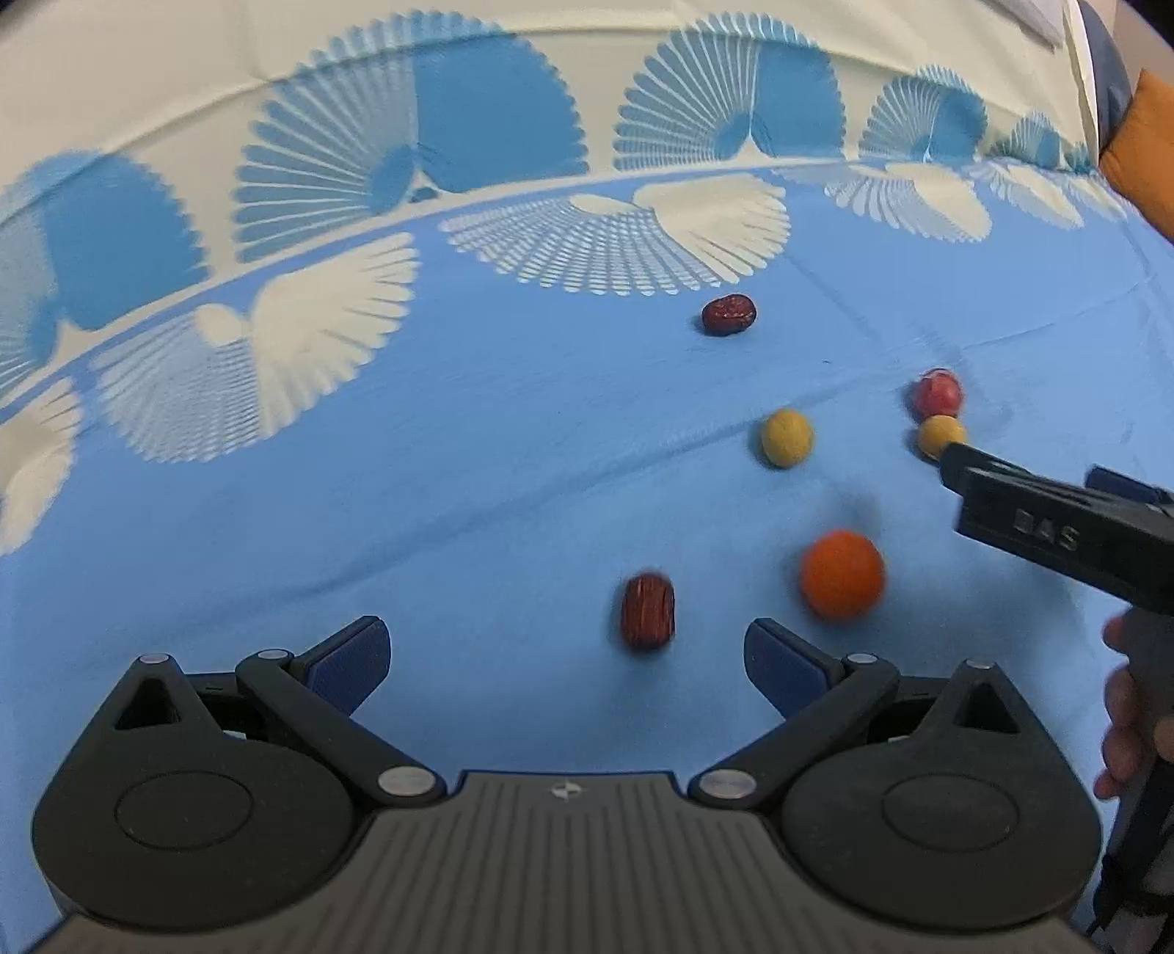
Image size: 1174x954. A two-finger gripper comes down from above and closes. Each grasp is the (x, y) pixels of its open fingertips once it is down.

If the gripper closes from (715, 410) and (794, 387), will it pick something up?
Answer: No

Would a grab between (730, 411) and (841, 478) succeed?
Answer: Yes

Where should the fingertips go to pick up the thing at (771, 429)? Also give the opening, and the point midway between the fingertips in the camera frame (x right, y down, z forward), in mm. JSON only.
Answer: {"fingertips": [[741, 423], [831, 464]], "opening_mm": 49, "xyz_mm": [104, -22, 249]}

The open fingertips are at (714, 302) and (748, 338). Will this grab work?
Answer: Yes

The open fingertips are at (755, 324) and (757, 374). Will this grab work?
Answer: No

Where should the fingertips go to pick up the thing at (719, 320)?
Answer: [[728, 290], [730, 353]]

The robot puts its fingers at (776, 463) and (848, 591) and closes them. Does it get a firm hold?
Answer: No

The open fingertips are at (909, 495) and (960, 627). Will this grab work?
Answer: No

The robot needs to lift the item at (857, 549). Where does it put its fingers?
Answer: [[789, 536], [885, 630]]

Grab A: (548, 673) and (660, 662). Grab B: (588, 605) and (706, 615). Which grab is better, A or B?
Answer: B

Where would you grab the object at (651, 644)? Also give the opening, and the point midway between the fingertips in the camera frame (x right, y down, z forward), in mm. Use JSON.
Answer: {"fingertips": [[594, 614], [698, 614]], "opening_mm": 41, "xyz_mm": [30, 49, 210]}

